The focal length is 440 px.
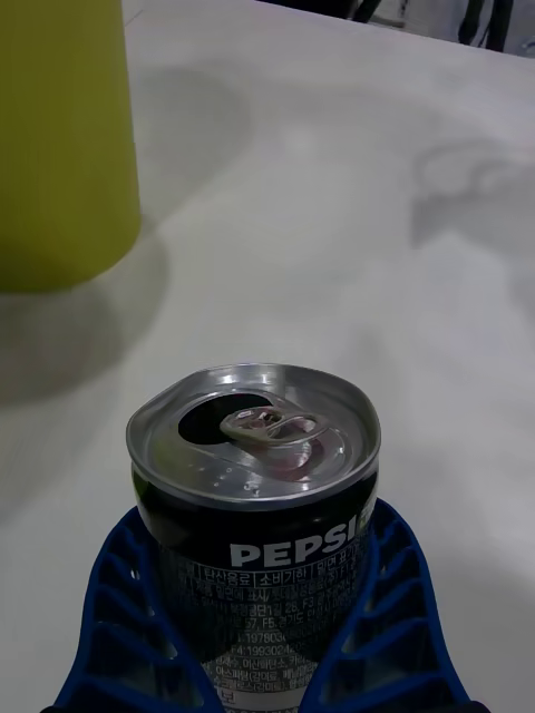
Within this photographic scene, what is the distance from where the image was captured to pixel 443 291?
363mm

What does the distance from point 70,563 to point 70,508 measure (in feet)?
0.098

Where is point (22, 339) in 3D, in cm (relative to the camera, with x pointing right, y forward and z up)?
(-17.4, 31.2, 1.4)

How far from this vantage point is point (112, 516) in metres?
0.253

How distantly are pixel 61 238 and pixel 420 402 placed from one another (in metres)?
0.274

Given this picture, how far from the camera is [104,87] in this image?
251 millimetres

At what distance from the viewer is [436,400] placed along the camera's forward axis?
308mm

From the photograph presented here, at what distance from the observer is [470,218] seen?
41.4 cm

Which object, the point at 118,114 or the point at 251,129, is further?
the point at 251,129

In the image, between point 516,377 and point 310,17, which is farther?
point 310,17

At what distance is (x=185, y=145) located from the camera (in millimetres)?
442

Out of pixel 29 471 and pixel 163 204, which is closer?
pixel 29 471

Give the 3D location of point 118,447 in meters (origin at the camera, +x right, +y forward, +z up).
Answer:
(-0.093, 0.275, -0.056)

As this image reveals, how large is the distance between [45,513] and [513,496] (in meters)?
0.286

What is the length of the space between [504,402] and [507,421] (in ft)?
0.048

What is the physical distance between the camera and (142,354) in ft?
1.023

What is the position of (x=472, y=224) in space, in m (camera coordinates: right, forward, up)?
(0.194, 0.410, 0.127)

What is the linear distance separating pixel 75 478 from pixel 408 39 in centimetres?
69.3

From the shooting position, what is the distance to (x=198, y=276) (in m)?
0.353

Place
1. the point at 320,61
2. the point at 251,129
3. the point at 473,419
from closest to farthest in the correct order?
1. the point at 473,419
2. the point at 251,129
3. the point at 320,61

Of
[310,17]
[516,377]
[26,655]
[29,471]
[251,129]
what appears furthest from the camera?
[310,17]

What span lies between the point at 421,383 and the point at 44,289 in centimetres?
29.1

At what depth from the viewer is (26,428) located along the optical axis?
277mm
